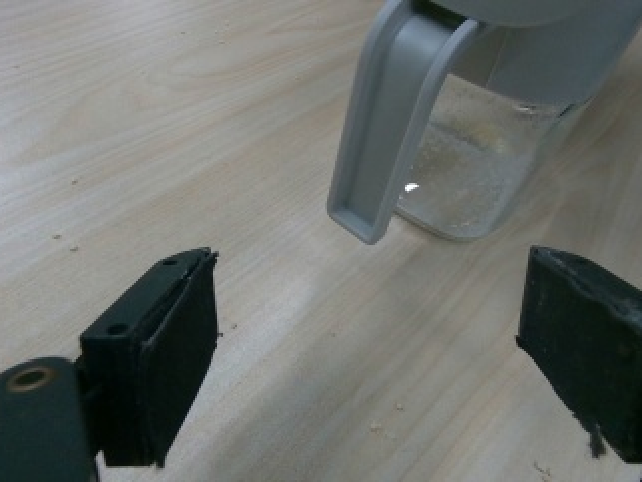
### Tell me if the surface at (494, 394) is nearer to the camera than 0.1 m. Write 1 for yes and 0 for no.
0

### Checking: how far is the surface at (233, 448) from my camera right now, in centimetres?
12 cm.

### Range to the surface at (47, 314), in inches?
6 in.

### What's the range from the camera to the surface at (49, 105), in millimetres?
205 mm.

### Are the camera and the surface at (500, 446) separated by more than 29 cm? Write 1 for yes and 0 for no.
0

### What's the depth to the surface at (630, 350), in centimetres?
6 cm.

